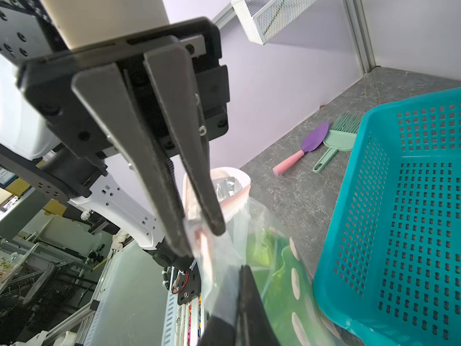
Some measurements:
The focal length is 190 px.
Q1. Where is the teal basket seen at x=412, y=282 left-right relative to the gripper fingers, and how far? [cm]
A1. Right: 24.4 cm.

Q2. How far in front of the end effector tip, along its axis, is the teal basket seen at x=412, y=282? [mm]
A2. 114 mm.

